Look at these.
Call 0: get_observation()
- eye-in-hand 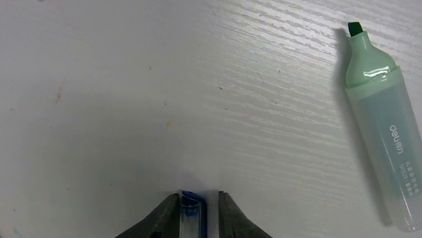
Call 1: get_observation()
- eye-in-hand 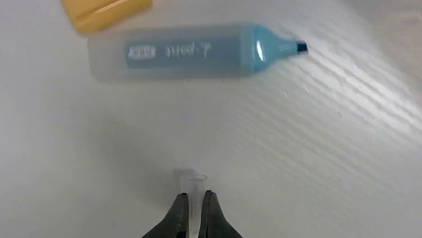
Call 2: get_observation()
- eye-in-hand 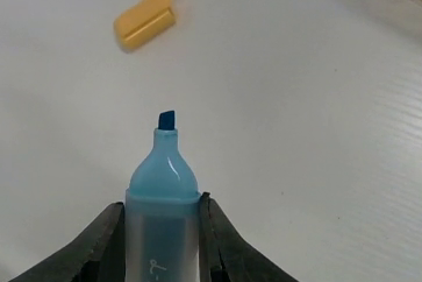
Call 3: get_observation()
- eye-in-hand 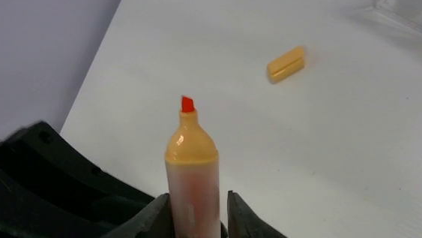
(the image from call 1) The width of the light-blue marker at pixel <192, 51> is 2.3 cm.
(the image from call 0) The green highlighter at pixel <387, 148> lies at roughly 13.8 cm from the camera.
